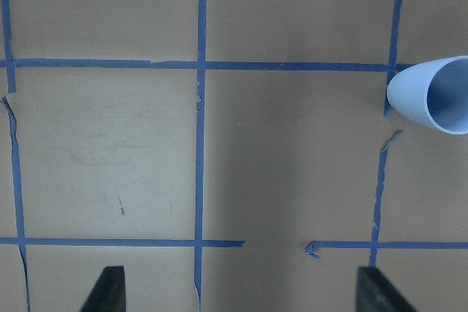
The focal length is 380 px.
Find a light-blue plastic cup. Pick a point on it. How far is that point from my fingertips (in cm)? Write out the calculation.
Where the fingertips would meet: at (237, 276), depth ~ 16.0 cm
Light-blue plastic cup: at (438, 91), depth ~ 46.8 cm
Forward = object depth - fingertip depth = 46.8 - 16.0 = 30.8 cm
Right of the fingertips ~ 27.1 cm
Down from the fingertips ~ -11.7 cm
Distance = sqrt(forward**2 + right**2 + down**2) = sqrt(30.8**2 + 27.1**2 + (-11.7)**2) = 42.7 cm
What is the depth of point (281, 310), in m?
0.536
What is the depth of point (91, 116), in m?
0.489
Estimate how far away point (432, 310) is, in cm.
53.7
